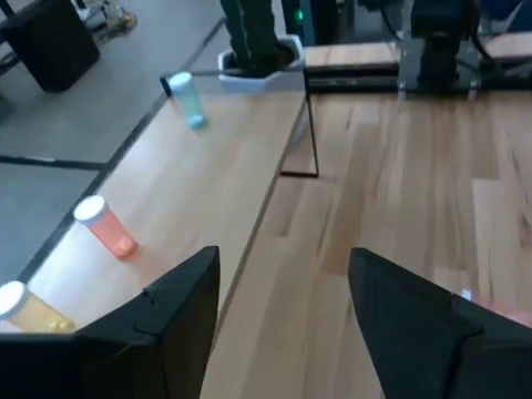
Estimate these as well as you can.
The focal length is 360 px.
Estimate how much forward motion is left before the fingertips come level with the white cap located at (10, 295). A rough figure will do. The white cap located at (10, 295) is 4 inches ahead.
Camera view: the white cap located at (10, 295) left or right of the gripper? The answer is left.
